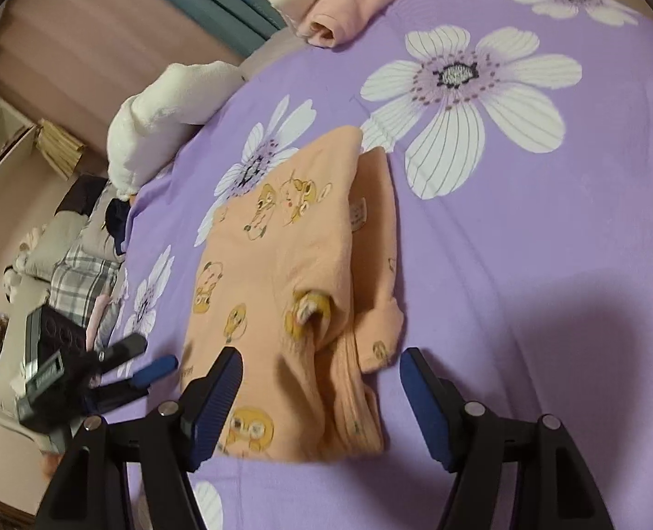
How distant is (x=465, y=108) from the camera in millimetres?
172

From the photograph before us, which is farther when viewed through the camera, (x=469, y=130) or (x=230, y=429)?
(x=469, y=130)

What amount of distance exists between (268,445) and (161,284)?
40.6 centimetres

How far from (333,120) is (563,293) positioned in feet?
0.93

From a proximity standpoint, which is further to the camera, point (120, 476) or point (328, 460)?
point (328, 460)

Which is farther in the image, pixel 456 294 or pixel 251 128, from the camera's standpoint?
pixel 251 128

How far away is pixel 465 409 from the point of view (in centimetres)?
7.0

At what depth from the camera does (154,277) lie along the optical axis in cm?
48.4

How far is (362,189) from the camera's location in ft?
0.59

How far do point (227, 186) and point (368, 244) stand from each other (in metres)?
0.34

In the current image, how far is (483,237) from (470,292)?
3.0cm

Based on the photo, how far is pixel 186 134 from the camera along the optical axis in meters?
0.55

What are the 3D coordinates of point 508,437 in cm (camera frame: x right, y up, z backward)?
(5.5, -5.1, -6.0)

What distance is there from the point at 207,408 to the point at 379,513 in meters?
0.09

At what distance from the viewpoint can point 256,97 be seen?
17.55 inches

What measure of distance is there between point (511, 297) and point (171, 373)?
280 mm

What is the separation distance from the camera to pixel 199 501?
0.484 feet

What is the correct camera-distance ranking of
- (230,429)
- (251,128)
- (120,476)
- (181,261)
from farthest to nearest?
1. (251,128)
2. (181,261)
3. (230,429)
4. (120,476)

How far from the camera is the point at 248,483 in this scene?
134mm

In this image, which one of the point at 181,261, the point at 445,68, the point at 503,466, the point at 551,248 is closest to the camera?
the point at 503,466

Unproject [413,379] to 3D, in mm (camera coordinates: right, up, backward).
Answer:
(33, -42, -96)

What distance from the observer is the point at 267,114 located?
1.390 feet

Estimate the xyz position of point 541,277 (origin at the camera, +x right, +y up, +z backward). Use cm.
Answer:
(9.4, -0.4, -9.7)
